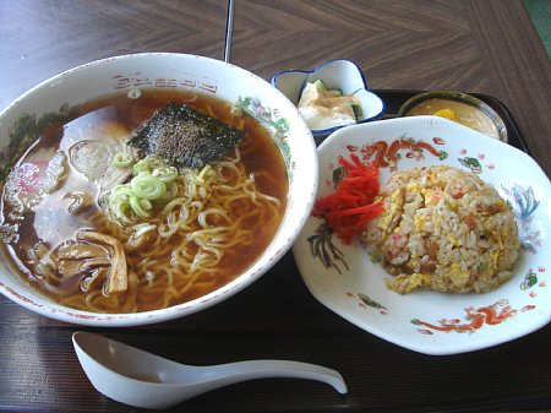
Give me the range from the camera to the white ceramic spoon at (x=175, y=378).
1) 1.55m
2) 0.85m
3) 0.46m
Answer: 3) 0.46m
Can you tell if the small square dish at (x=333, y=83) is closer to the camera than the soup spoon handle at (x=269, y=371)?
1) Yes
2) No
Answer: 2) No
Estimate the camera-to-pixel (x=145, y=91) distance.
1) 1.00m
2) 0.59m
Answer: 2) 0.59m
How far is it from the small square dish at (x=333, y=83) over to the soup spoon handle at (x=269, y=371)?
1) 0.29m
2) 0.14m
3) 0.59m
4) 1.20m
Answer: 1) 0.29m
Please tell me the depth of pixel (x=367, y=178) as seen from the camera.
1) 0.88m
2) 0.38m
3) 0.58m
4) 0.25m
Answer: 3) 0.58m
